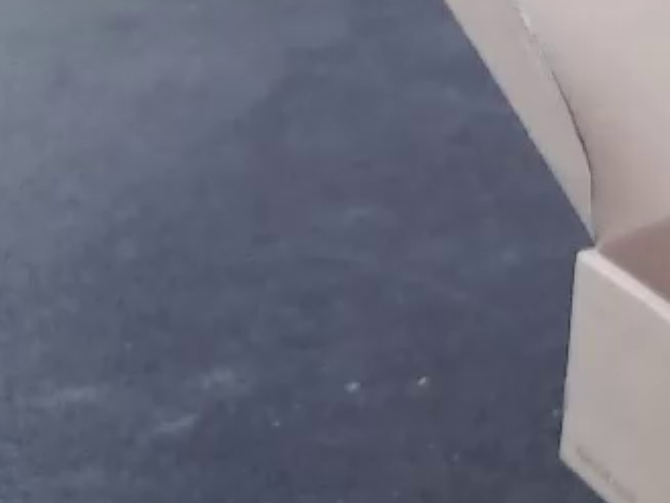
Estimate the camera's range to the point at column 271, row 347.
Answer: about 0.46 metres
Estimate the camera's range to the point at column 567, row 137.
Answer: about 0.33 metres
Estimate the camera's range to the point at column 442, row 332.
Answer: about 0.47 metres
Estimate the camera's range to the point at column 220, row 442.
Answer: about 0.41 metres
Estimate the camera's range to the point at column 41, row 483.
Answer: about 0.39 metres
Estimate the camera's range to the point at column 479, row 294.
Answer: about 0.49 metres
